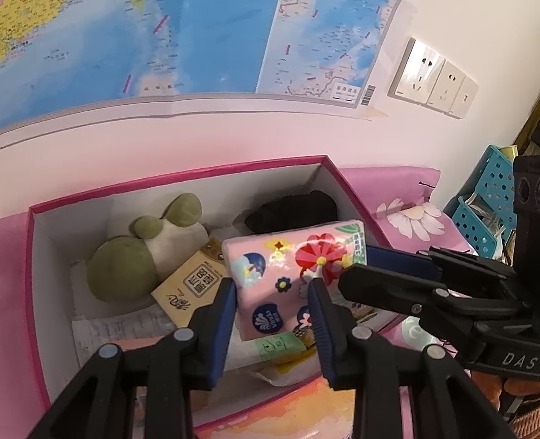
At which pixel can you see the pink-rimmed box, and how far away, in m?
[183,176], 0.193 m

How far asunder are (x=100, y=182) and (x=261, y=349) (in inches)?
8.40

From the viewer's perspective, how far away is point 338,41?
0.648 feet

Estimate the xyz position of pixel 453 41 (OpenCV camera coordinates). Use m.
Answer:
(0.259, -0.253, 0.223)

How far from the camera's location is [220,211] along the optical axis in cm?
24.6

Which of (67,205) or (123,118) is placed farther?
(123,118)

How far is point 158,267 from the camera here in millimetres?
191

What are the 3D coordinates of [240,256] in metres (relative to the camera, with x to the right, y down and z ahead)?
(-0.013, 0.016, 0.114)

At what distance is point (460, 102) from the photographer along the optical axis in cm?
32.8

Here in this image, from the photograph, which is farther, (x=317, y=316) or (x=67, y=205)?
(x=67, y=205)

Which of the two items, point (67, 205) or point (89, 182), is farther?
point (89, 182)

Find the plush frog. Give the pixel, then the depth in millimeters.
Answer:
[137,255], 181 millimeters

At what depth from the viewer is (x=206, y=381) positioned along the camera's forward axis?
0.065 metres

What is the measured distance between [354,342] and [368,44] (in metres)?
0.273

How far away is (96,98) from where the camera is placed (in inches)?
6.04

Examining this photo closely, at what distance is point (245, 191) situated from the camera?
0.788 feet

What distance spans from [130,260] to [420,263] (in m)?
0.202

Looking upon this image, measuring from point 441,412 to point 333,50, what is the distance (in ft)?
0.888

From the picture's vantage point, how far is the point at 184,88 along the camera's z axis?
0.607 feet
